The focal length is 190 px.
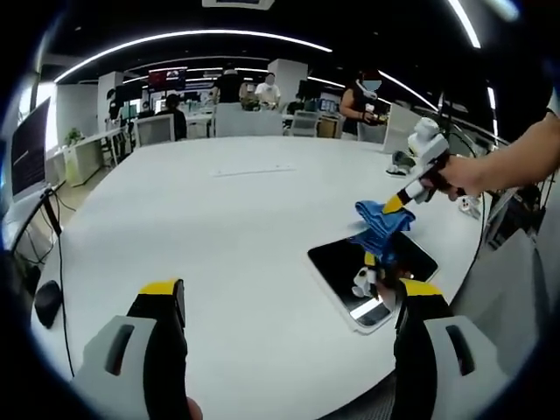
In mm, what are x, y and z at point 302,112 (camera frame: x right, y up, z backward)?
(251, 1607, -2887)

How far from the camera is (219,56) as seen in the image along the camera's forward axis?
3383 millimetres

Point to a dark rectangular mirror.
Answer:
(371, 276)

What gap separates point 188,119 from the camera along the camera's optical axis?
2.267 metres

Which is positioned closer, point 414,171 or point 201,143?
point 414,171

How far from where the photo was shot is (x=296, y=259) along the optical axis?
0.296 m

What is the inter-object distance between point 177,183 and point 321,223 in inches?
17.60

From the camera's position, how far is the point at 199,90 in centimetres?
363.5

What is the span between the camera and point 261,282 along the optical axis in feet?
0.818

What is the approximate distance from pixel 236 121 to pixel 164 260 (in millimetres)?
1143

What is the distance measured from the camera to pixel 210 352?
148 millimetres

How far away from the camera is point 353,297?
0.230 metres

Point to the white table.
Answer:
[227, 227]

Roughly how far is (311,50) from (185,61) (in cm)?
330.4

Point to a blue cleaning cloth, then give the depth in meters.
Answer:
[379, 227], 0.318 meters

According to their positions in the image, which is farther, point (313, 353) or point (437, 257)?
point (437, 257)

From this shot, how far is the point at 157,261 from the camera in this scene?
248 millimetres

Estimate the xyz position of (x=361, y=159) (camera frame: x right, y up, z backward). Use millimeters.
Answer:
(416, 263, -963)

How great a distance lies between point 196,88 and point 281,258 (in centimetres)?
505.8

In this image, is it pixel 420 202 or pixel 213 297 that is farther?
pixel 420 202
